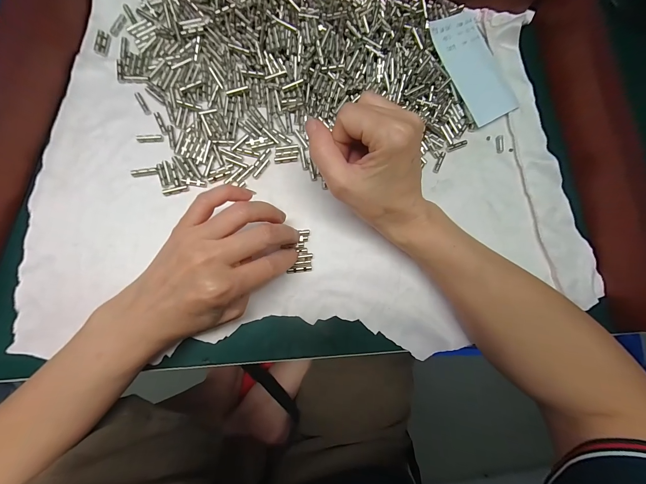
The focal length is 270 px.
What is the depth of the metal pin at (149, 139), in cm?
23.1
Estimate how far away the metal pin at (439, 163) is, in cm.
24.8
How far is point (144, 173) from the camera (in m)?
0.23
